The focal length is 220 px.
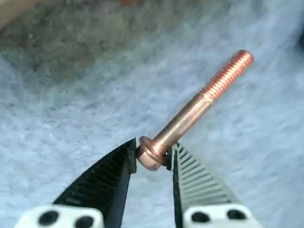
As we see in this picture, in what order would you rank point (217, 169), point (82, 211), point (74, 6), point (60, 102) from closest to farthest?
point (82, 211) < point (74, 6) < point (60, 102) < point (217, 169)

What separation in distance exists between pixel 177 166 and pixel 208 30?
0.065m

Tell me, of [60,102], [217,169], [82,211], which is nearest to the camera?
[82,211]

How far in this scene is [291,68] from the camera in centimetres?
11.2

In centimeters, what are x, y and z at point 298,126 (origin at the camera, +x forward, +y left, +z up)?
(13.3, -8.9, -0.8)

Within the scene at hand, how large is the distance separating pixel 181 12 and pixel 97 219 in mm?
90

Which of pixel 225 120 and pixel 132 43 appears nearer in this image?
pixel 132 43

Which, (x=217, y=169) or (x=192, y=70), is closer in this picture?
(x=192, y=70)

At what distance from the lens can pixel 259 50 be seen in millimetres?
107

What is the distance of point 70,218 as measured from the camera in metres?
0.069

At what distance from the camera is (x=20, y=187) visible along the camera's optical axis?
165 millimetres

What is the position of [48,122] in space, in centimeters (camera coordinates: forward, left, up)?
(13.1, 6.3, -0.5)

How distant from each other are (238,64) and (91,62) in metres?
0.074

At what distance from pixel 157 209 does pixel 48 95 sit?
12.6 cm

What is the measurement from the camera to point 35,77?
116mm

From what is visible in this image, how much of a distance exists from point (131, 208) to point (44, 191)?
7.0 cm

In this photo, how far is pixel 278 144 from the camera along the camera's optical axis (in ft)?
0.461

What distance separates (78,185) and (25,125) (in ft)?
0.232

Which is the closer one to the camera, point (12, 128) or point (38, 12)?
point (38, 12)

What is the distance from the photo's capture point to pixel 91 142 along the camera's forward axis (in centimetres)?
14.0

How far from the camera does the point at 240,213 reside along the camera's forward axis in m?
0.071

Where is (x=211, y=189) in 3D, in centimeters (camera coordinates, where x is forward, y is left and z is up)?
(8.5, -2.3, -3.0)

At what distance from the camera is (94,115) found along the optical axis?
0.129m
